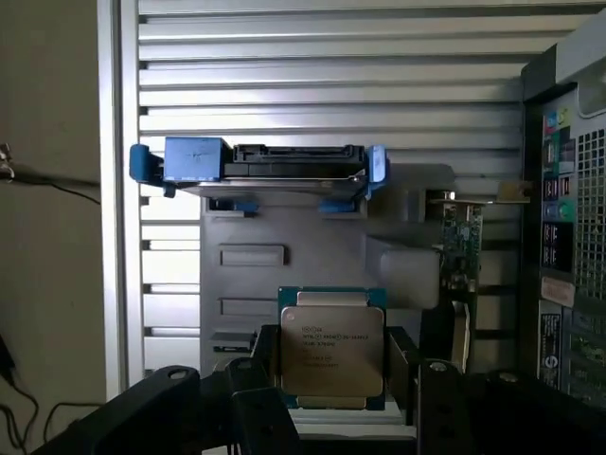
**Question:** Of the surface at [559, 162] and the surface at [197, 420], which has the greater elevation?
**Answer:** surface at [197, 420]

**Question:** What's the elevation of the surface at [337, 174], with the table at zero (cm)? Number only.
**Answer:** 15.5

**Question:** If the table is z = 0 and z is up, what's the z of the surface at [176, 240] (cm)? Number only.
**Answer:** 0.0

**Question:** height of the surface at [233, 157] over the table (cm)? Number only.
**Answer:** 15.4

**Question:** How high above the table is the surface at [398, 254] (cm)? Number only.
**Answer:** 14.3

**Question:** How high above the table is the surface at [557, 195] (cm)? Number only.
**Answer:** 3.7

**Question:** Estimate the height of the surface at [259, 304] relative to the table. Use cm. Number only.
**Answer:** 1.8

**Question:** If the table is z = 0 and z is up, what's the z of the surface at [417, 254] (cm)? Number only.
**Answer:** 14.4

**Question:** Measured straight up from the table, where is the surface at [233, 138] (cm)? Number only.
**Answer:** 0.0

